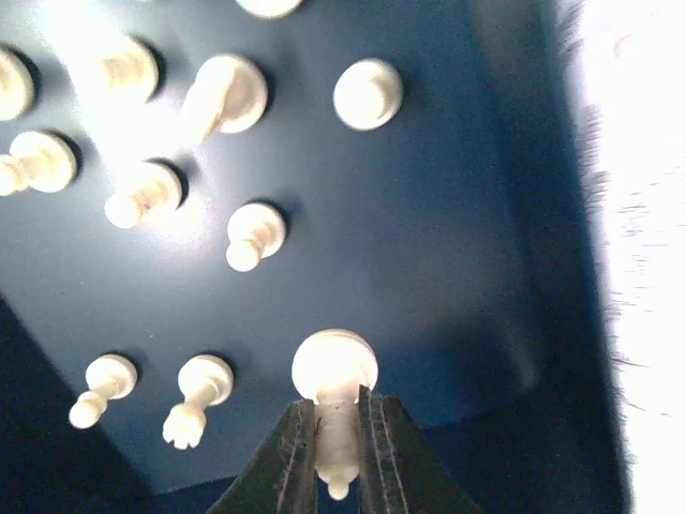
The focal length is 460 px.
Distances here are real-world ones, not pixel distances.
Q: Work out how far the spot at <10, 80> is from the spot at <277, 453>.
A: 4.4 inches
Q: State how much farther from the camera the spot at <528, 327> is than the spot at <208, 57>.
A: 1.2 inches
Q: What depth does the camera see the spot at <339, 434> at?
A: 3.4 inches
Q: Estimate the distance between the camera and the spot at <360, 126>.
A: 4.6 inches
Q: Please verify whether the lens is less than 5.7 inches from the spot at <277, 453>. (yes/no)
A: yes
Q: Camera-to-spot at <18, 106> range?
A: 4.6 inches
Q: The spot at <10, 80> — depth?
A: 4.4 inches
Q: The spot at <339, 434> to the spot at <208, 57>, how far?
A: 3.7 inches
